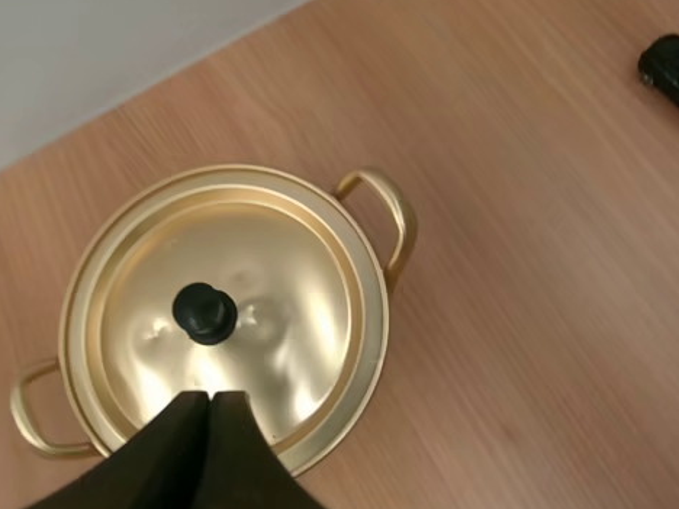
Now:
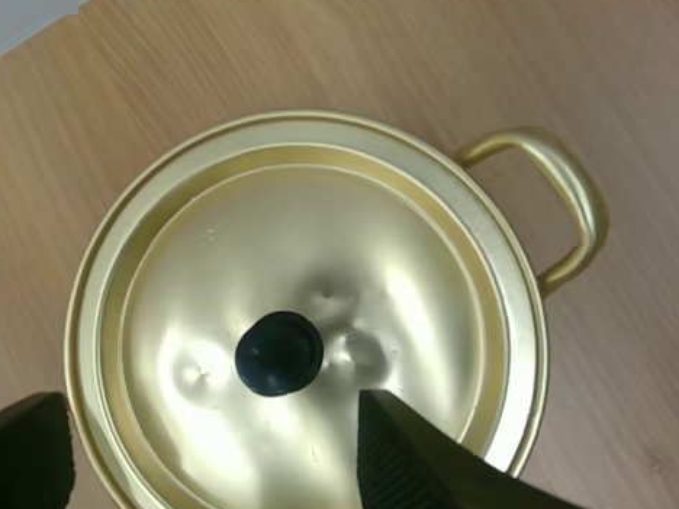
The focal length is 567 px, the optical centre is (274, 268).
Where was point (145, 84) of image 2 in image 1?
[140, 167]
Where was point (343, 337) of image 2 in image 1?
[252, 307]
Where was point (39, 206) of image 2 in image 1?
[54, 251]
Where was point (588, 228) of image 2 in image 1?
[401, 227]
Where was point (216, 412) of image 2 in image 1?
[163, 364]
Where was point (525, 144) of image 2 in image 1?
[366, 176]
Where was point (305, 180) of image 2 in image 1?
[235, 211]
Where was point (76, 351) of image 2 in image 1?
[69, 323]
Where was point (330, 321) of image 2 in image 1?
[244, 297]
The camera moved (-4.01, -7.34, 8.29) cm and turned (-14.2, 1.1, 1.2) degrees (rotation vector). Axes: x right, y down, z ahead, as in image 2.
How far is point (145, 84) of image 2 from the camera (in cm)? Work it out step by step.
Match in image 1: (140, 167)
Lens distortion: small
Without the rotation = (140, 167) rotated by (14.2, -1.1, -1.2) degrees = (113, 14)
Parallax in y = 14 - 84 = -70 px
Pixels from centre = 14 - 268 = -254 px
Depth = (focal length * move down - pixels from centre * move ahead) / parallax = (567 * (-7.34) - (-254) * 8.29) / (-70) = (-4161.78 - (-2105.66)) / (-70) = -2056.12 / (-70) = 29.4 cm
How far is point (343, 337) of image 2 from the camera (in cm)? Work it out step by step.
Match in image 1: (252, 307)
Lens distortion: small
Without the rotation = (252, 307) rotated by (14.2, -1.1, -1.2) degrees = (240, 166)
Parallax in y = 166 - 337 = -171 px
Pixels from centre = 166 - 268 = -102 px
Depth = (focal length * move down - pixels from centre * move ahead) / parallax = (567 * (-7.34) - (-102) * 8.29) / (-171) = (-4161.78 - (-845.58)) / (-171) = -3316.2 / (-171) = 19.4 cm
